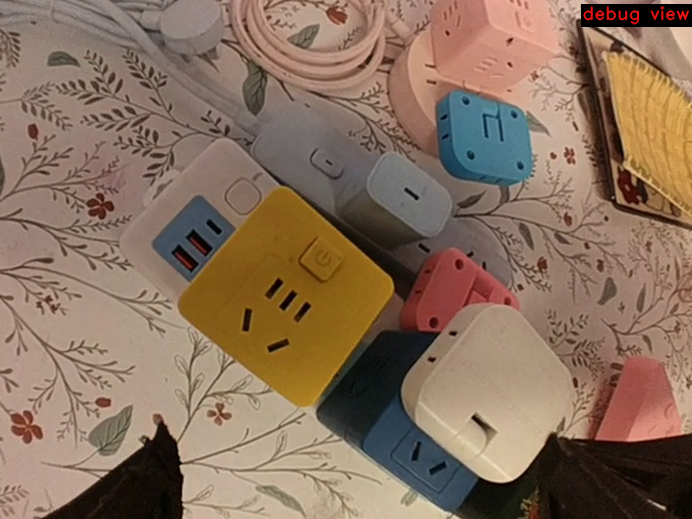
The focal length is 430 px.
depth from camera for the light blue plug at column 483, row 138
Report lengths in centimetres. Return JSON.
{"value_cm": 24.6}

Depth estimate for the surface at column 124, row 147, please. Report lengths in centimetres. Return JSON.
{"value_cm": 21.4}

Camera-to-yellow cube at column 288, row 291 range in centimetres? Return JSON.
{"value_cm": 14.9}

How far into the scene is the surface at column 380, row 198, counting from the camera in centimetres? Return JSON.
{"value_cm": 18.8}

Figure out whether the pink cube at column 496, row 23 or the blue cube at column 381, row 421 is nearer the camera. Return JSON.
{"value": "blue cube"}

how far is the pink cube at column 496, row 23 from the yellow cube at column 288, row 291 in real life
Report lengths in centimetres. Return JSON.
{"value_cm": 18.5}

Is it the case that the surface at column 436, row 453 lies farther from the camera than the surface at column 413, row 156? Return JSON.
{"value": false}

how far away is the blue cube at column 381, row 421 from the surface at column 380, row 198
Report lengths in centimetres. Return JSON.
{"value_cm": 9.3}

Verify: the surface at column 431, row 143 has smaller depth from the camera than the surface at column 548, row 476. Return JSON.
{"value": false}

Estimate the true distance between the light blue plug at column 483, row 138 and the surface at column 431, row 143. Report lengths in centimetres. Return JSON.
{"value_cm": 3.6}

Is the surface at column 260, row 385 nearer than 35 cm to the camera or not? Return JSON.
{"value": true}

